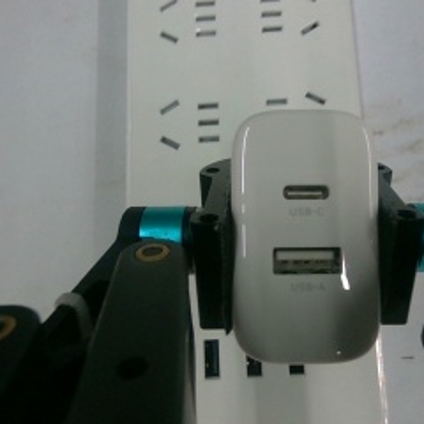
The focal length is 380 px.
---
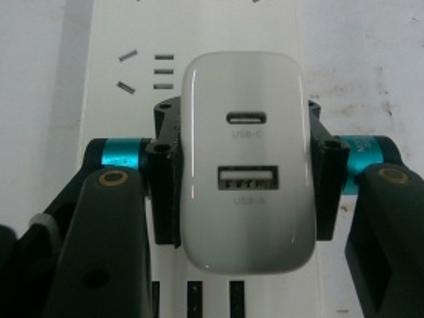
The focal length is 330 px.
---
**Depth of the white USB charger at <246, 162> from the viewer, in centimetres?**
The depth is 8.8 centimetres.

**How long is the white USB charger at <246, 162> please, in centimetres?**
That's around 6.1 centimetres.

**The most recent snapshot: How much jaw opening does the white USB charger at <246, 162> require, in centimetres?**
The white USB charger at <246, 162>: about 3.3 centimetres.

